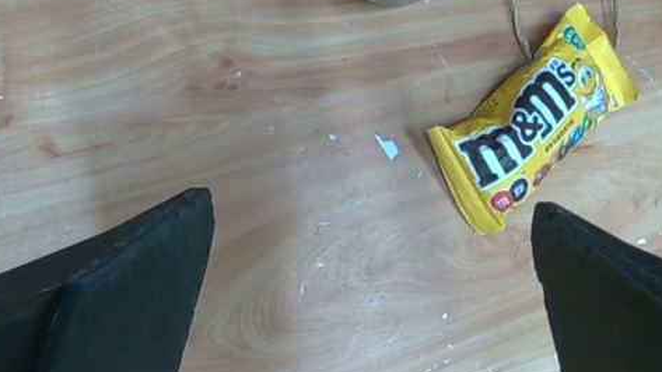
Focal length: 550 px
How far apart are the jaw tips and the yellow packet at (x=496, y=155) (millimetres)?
119 mm

